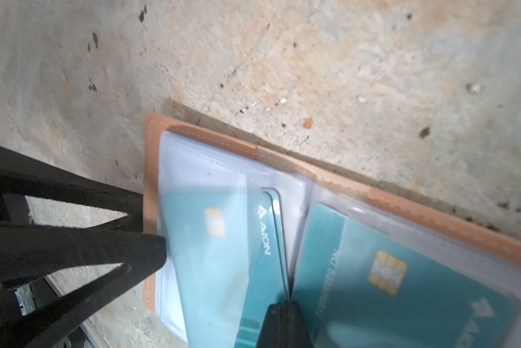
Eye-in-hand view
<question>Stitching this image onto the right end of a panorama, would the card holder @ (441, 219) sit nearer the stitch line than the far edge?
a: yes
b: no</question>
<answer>b</answer>
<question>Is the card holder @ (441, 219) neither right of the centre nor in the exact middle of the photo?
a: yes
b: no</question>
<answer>b</answer>
